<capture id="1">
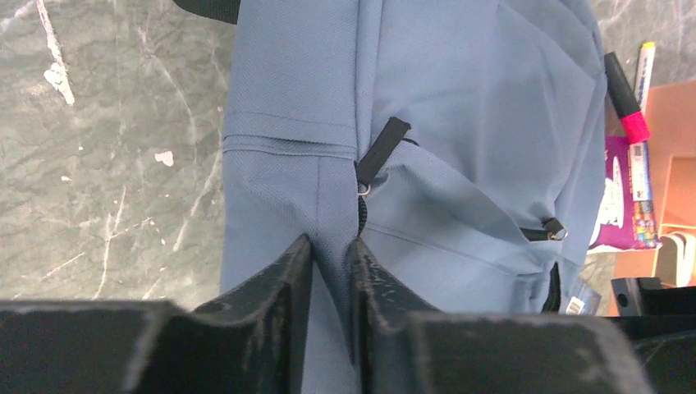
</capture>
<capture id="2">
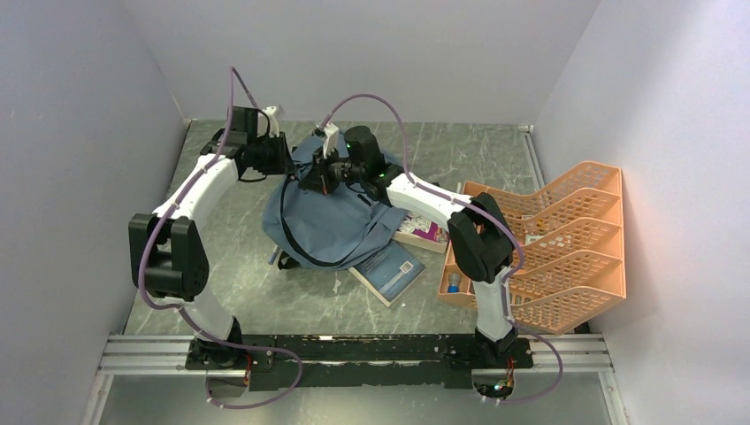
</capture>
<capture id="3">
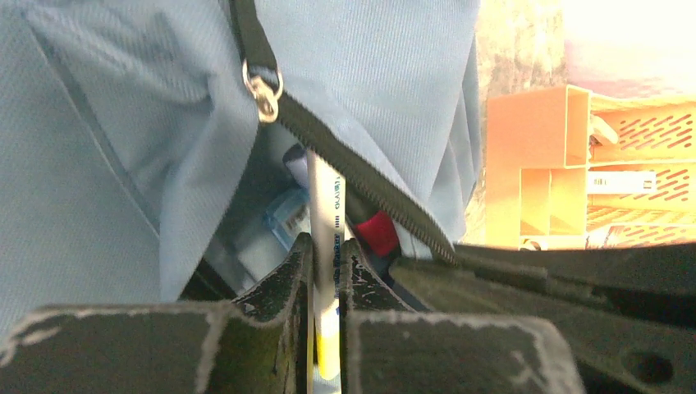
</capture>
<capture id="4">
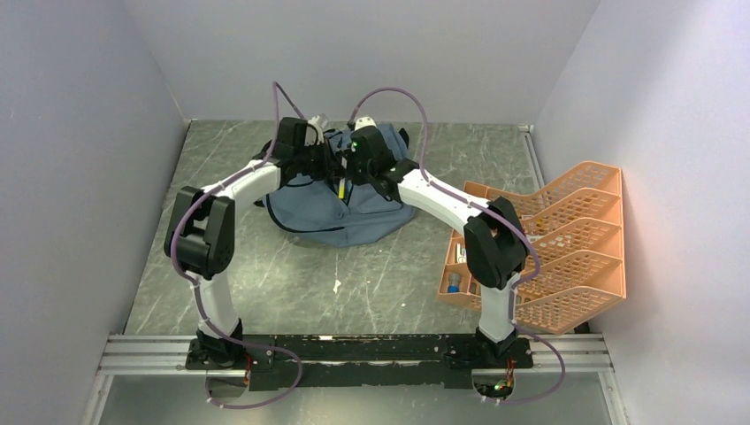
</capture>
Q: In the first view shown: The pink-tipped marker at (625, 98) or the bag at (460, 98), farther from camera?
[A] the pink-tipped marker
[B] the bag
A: A
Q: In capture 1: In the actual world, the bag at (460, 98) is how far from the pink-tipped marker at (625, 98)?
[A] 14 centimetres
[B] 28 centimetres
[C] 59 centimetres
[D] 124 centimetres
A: B
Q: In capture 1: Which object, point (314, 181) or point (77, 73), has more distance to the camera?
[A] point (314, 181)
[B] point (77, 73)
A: B
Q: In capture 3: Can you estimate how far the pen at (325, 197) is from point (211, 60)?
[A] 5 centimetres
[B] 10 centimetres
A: A
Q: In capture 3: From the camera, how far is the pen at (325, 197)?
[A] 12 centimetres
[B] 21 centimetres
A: A
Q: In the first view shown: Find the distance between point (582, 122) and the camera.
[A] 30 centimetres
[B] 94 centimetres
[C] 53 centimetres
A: A
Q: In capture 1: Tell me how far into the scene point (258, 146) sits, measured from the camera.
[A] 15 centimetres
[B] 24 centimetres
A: A
